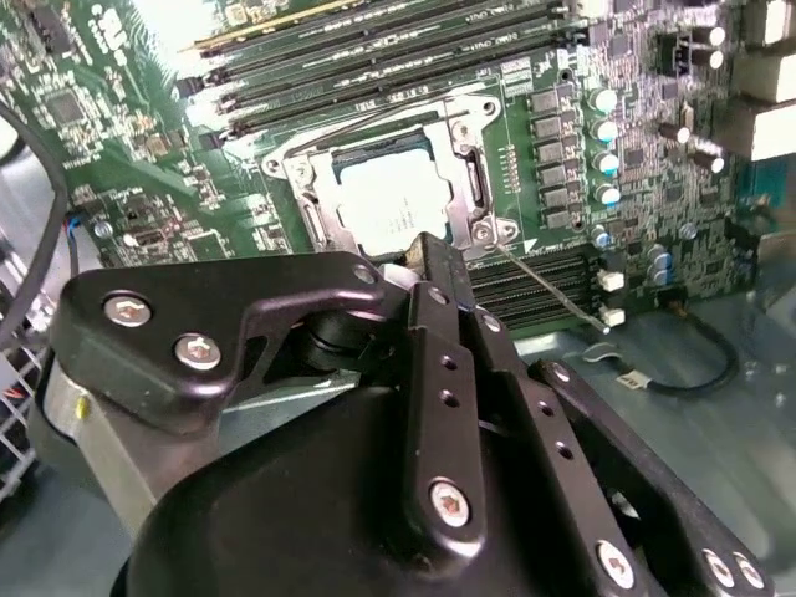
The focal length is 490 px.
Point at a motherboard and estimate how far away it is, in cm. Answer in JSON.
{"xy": [219, 129], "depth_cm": 20.5}
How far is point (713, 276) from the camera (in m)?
0.24
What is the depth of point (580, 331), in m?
0.26
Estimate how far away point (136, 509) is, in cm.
6.7
